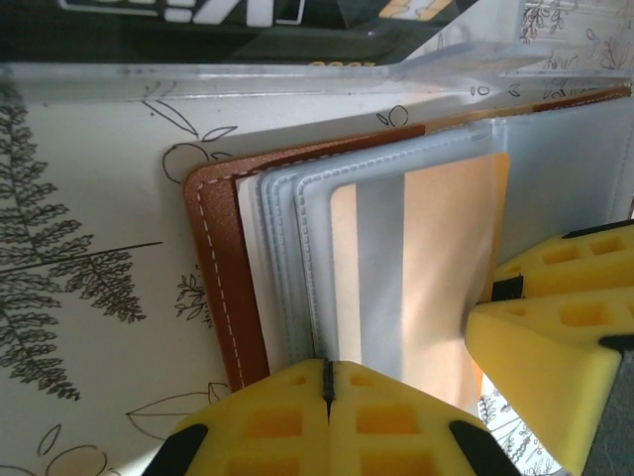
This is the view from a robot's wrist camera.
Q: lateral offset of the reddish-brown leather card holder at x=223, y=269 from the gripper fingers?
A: Left: 0.8 inches
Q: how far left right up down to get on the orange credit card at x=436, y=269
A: Right: 1.1 inches, up: 0.8 inches
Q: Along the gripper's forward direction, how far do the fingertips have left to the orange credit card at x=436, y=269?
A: 0.7 inches
